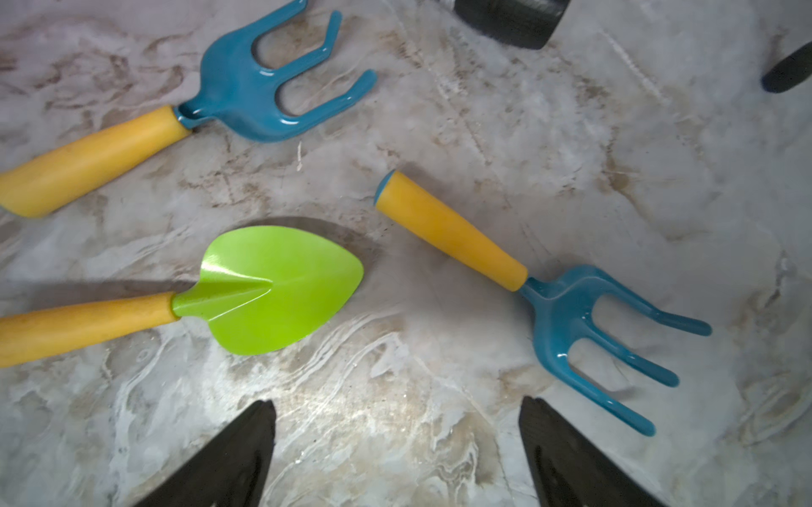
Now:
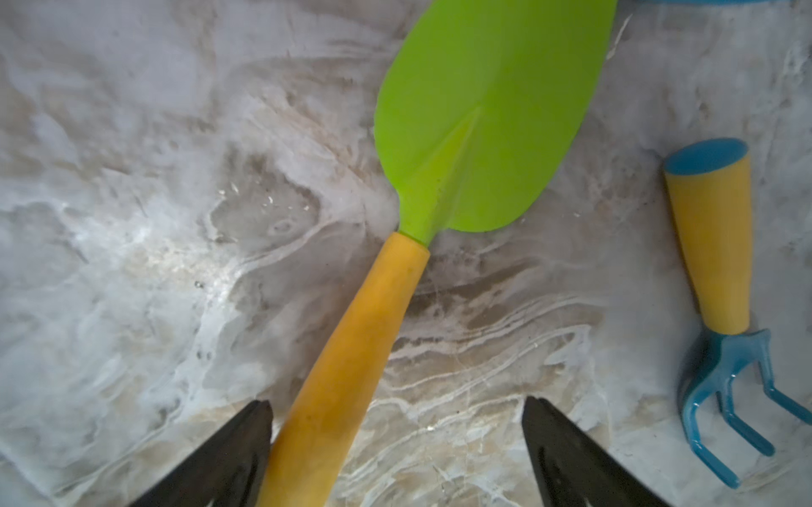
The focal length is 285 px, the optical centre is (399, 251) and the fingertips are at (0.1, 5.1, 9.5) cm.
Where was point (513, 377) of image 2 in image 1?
[349, 397]
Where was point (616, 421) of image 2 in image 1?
[486, 405]
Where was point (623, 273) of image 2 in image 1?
[400, 282]
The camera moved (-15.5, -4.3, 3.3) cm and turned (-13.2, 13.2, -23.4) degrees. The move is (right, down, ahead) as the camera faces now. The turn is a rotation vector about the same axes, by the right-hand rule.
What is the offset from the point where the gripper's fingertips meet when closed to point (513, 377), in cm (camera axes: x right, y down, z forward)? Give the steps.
Match in image 1: (349, 397)
Lens distortion: small
Without the rotation = (349, 397) rotated by (13.2, -13.2, 23.4) degrees = (243, 288)
Disparity in x = 243 − 513 = -270 px
Pixels from centre = 243 − 399 = -156 px
Depth = (focal length × move right − pixels from centre × move ahead) ÷ disparity = (285 × (-15.5) − (-156) × 3.3) ÷ (-270) = (-4417.5 − (-514.8)) ÷ (-270) = -3902.7 ÷ (-270) = 14.5 cm
Right of the camera ≈ 5.8 cm
Down from the camera ≈ 5.9 cm
From the fingertips = (right, down, depth) − fingertips = (5.8, 5.9, 14.5) − (0.1, 5.1, 9.5) = (5.7, 0.8, 5.0) cm
Would closing now pinch that exact spot? no
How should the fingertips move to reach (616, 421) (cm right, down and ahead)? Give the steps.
Match in image 1: (486, 405)
Lens distortion: small
Without the rotation = (486, 405) rotated by (13.2, -13.2, 23.4) degrees = (367, 334)
Disparity in x = 367 − 616 = -249 px
Pixels from centre = 367 − 399 = -32 px
Depth = (focal length × move right − pixels from centre × move ahead) ÷ disparity = (285 × (-15.5) − (-32) × 3.3) ÷ (-249) = (-4417.5 − (-105.6)) ÷ (-249) = -4311.9 ÷ (-249) = 17.3 cm
Right of the camera ≈ 13.2 cm
Down from the camera ≈ 9.6 cm
From the fingertips = (right, down, depth) − fingertips = (13.2, 9.6, 17.3) − (0.1, 5.1, 9.5) = (13.1, 4.5, 7.8) cm
Would closing now pinch that exact spot? no
